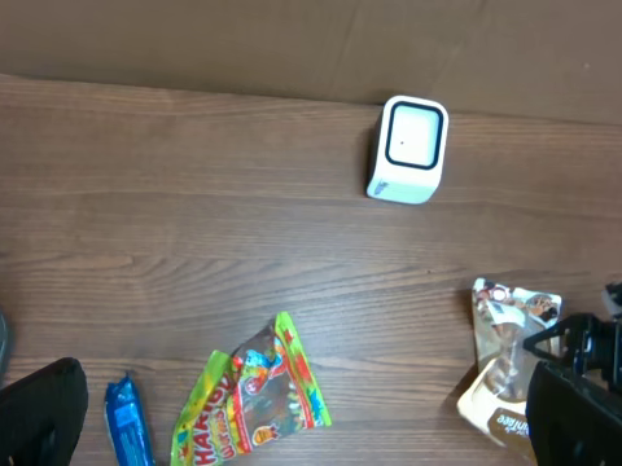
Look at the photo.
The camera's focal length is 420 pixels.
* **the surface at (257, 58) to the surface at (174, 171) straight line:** 19.0 centimeters.
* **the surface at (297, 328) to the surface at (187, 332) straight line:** 13.4 centimeters.
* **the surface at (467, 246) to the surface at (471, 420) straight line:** 22.9 centimeters.
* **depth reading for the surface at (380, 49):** 55.6 centimeters.
